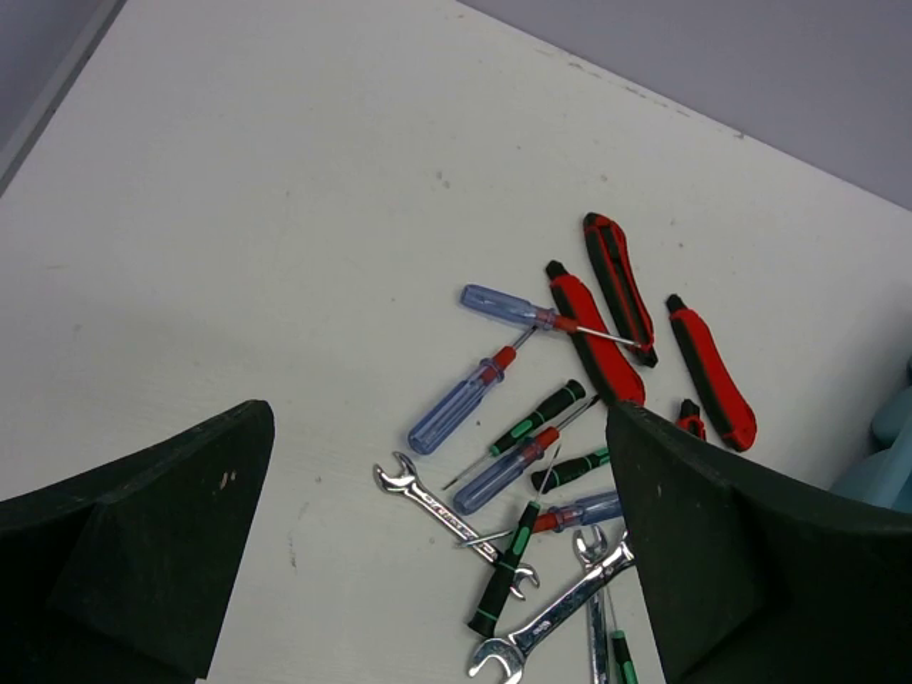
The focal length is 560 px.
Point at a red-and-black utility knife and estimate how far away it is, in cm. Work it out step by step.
Position in the image: (730, 413)
Edge pixels: (669, 298), (748, 448)
Span in the image = sqrt((748 - 669)**2 + (448 - 298)**2) = 170 px
Actual span ~ 15.7 cm
Depth = focal length * actual span / span in the image = 560 * 15.7 / 170 = 51.7 cm
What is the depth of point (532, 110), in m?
0.58
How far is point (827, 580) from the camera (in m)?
0.06
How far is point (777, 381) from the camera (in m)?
0.56
